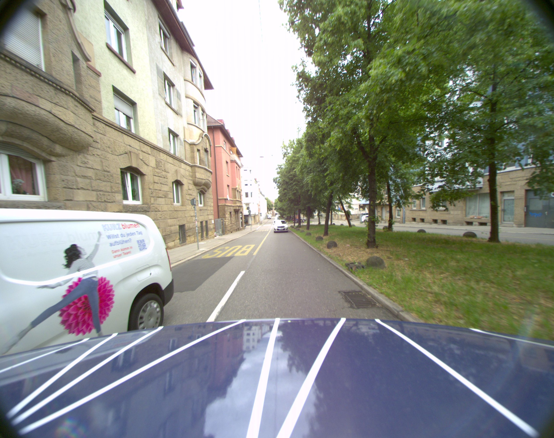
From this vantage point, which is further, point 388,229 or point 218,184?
point 218,184

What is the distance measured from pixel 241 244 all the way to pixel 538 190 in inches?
529

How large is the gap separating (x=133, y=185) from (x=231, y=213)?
18.4 metres

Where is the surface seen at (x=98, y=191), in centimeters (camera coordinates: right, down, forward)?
(-652, -107, 708)

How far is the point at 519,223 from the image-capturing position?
14784 mm

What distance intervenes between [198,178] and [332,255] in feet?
39.7

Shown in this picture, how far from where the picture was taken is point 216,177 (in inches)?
960

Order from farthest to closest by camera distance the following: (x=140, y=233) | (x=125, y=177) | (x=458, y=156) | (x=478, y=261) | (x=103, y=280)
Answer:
(x=125, y=177) → (x=458, y=156) → (x=478, y=261) → (x=140, y=233) → (x=103, y=280)

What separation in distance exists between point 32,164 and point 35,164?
2.5 inches

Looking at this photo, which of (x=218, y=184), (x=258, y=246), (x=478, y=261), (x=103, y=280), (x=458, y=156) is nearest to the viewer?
(x=103, y=280)

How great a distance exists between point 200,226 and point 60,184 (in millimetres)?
10441

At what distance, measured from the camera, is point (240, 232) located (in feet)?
93.2

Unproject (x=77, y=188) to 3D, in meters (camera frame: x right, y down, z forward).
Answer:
(-6.51, -1.07, 6.32)

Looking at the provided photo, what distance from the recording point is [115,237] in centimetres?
246

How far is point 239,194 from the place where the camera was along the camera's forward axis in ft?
102

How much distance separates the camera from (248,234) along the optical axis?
24.6m

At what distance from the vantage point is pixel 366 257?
6.99 metres

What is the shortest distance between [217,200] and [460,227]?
25.5 metres

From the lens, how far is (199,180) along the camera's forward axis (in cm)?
1549

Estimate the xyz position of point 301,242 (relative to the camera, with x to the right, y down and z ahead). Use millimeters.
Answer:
(1709, 1541, 14100)

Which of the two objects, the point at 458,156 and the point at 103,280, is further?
the point at 458,156

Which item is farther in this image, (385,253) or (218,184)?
(218,184)

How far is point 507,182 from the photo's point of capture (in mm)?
15463
